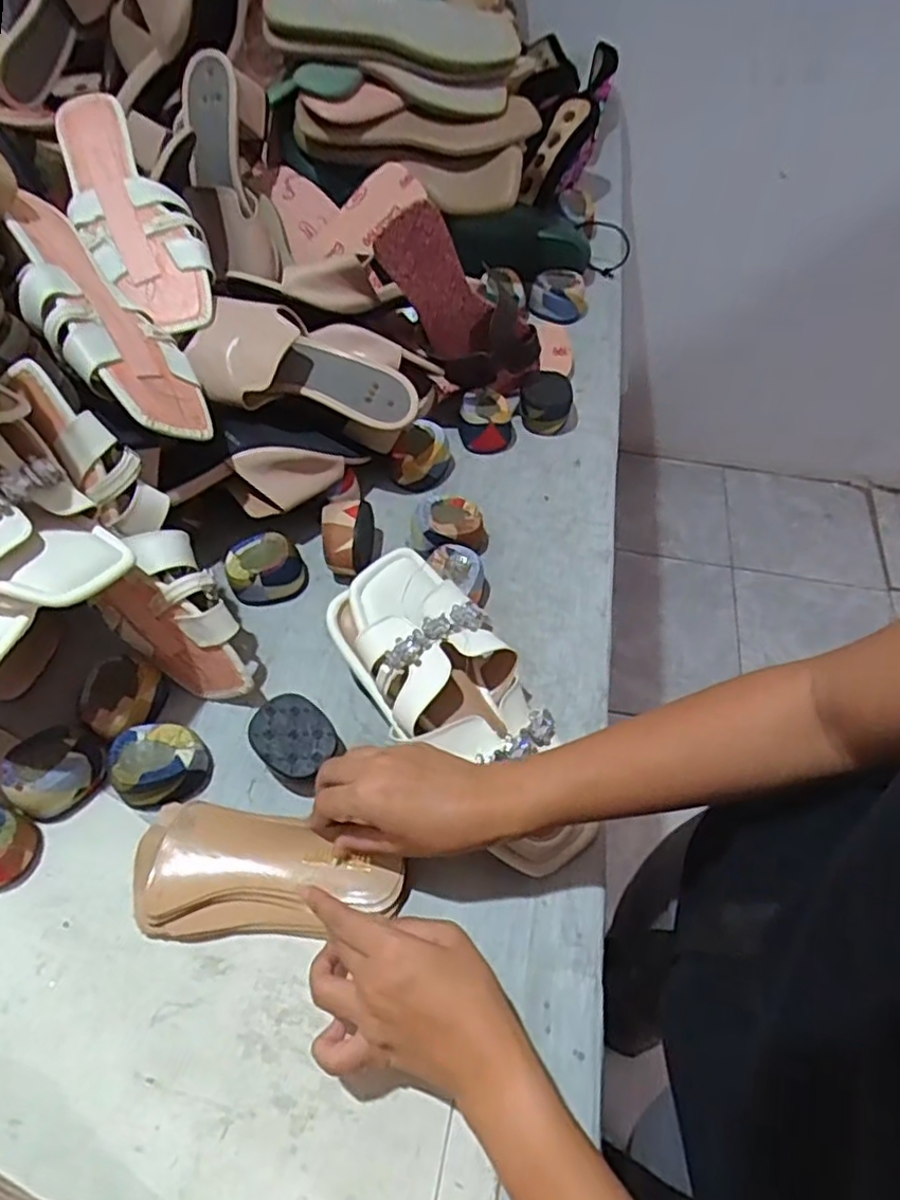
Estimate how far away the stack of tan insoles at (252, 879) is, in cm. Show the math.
Edges: (132, 871), (404, 871)
Real span ≈ 17.3 cm
Apparent span = 404 - 132 = 272 px
Focal length ≈ 690 px
Distance from the camera = focal length · real span / apparent span = 690 · 17.3 / 272 = 43.9 cm
